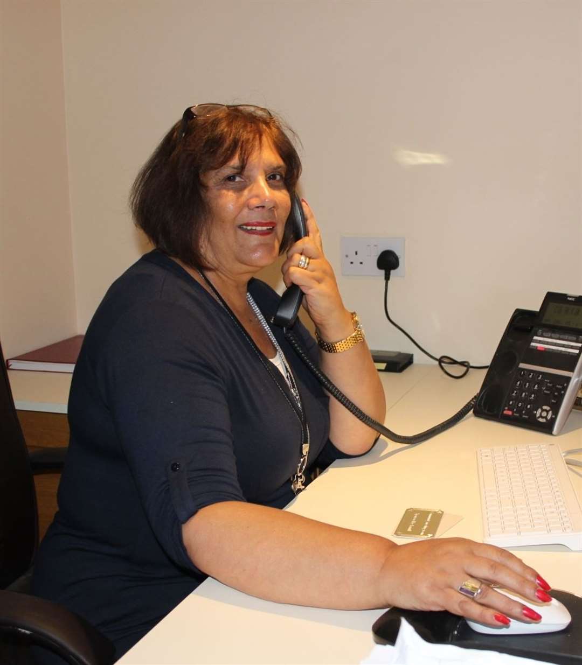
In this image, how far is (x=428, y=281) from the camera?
2.07 meters

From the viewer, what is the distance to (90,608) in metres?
1.13

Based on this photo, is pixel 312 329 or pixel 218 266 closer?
pixel 218 266

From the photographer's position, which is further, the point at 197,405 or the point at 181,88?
the point at 181,88

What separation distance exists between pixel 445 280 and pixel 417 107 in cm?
44

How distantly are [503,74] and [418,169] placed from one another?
11.7 inches

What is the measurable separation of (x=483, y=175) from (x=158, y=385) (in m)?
1.23

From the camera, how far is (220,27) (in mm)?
2129

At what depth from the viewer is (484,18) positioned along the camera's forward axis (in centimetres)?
190

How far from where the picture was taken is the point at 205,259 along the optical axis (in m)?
1.35

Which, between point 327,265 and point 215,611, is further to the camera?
point 327,265

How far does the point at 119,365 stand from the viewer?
41.3 inches

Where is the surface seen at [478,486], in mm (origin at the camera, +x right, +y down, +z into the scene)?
(294, 241, 1253)

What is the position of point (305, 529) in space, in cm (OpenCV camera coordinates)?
(2, 23, 95)

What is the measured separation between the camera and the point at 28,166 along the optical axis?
2162 millimetres

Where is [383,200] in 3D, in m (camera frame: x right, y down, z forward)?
(0.24, -0.34, 2.07)

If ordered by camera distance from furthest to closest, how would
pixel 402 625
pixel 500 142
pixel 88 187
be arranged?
pixel 88 187 → pixel 500 142 → pixel 402 625

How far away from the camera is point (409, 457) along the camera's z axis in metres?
1.43

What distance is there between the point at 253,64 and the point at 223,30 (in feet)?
0.40

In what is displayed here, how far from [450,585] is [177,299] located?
0.57 m

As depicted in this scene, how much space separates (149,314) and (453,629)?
569mm

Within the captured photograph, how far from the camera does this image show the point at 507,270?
6.54ft

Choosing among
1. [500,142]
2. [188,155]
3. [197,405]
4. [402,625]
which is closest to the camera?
[402,625]
